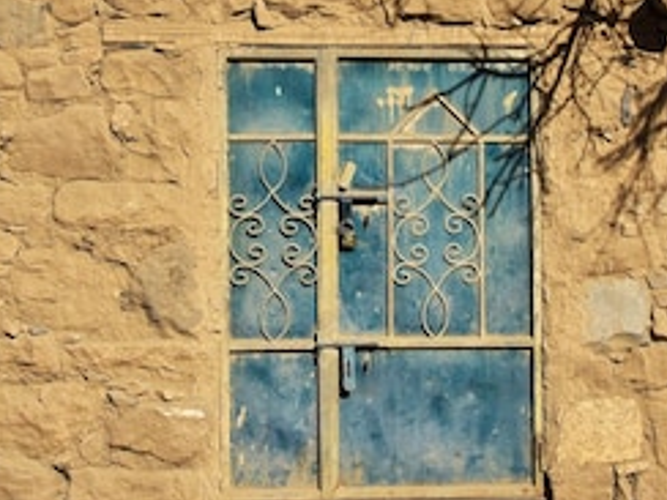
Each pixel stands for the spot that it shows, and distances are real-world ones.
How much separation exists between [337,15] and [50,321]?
1338 millimetres

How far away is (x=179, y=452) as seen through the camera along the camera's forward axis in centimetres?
483

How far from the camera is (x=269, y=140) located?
4.94 meters

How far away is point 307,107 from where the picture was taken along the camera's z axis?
496cm

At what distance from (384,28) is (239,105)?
53cm

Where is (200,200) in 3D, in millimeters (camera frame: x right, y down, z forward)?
(-422, -158, 4873)

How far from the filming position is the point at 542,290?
495cm

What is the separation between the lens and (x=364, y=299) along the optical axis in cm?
497

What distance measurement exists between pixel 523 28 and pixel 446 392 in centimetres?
121

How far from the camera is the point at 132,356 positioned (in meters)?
4.81

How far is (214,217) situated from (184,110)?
353 mm

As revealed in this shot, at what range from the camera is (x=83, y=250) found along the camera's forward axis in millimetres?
4833

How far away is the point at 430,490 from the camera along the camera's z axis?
4967mm

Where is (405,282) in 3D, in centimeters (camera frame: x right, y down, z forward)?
(24, 11, 498)

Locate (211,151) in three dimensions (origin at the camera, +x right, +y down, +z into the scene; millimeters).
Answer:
(-389, -315, 4883)

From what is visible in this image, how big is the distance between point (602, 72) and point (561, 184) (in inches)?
15.5

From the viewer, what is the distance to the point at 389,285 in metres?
4.97

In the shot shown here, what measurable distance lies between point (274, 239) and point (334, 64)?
60cm
